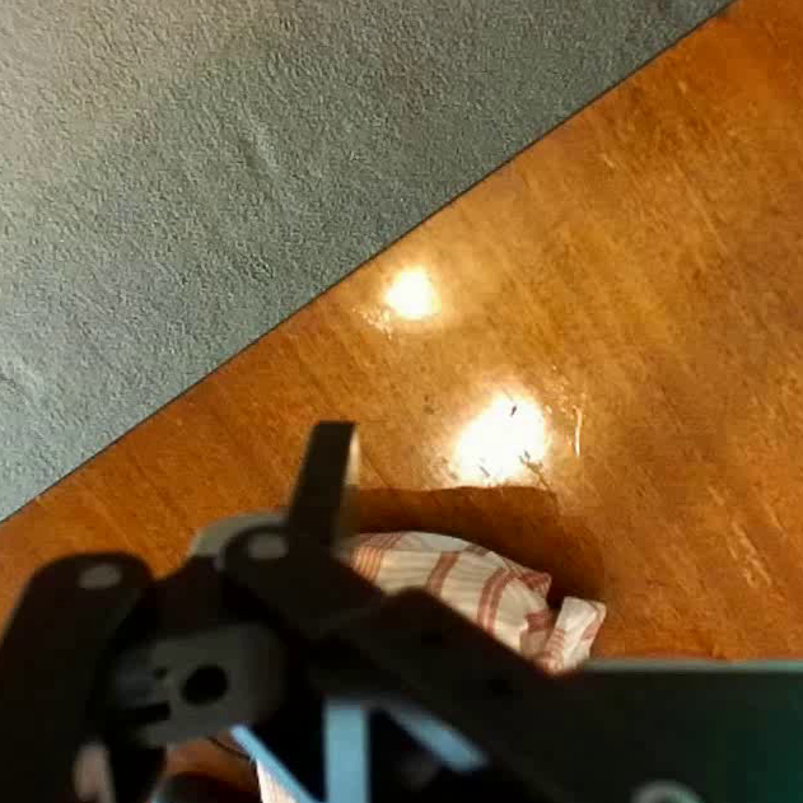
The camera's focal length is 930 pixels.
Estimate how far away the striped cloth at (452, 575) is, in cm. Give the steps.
Physical span ≈ 12.9 cm
Endpoints: (370, 534), (591, 644)
Span in the image = sqrt((591 - 370)^2 + (644 - 534)^2) = 247 px
Distance = focal length * physical span / span in the image = 930 * 12.9 / 247 = 48.6 cm
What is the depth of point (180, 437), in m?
0.536
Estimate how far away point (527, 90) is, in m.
1.269
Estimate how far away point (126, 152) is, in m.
1.421
